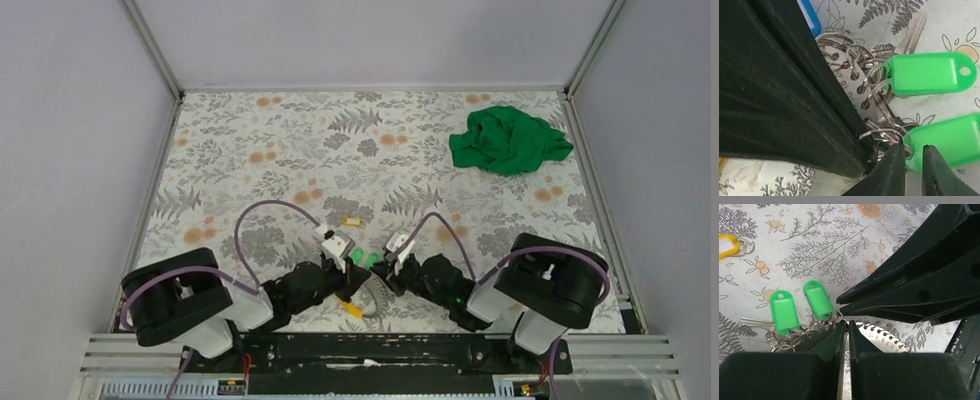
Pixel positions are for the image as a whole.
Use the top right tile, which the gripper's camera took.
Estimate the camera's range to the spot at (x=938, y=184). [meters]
0.098

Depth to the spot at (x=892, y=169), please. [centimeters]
11.3

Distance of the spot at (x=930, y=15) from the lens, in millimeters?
204

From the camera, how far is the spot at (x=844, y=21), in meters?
0.211

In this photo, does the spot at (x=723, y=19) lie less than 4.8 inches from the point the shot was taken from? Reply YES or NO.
YES

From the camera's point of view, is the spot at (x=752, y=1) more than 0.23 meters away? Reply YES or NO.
NO

